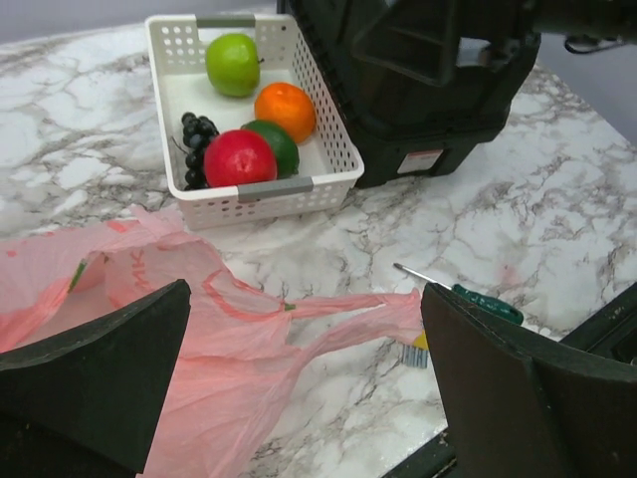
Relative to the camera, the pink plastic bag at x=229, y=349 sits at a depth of 13 inches.
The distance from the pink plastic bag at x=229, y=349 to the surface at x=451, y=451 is 10 inches.
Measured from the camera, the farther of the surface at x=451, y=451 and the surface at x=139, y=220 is the surface at x=451, y=451.
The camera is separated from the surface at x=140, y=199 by 18 inches.
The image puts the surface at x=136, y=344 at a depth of 4 inches.
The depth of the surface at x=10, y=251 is 10 inches.
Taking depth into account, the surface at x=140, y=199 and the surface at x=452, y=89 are 15 inches apart.
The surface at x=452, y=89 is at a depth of 16 inches.
